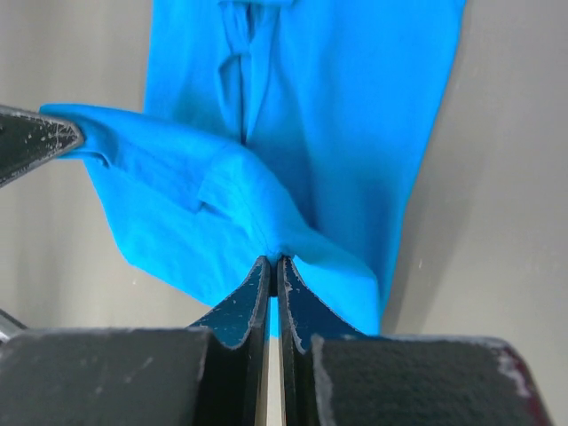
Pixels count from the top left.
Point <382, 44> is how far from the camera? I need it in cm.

19.3 cm

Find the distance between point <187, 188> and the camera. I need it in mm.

227 mm

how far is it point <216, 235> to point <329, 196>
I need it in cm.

9.0 cm

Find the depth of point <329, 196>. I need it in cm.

21.8 cm

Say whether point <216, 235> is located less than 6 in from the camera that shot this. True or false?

False

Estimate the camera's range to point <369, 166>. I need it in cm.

20.9 cm

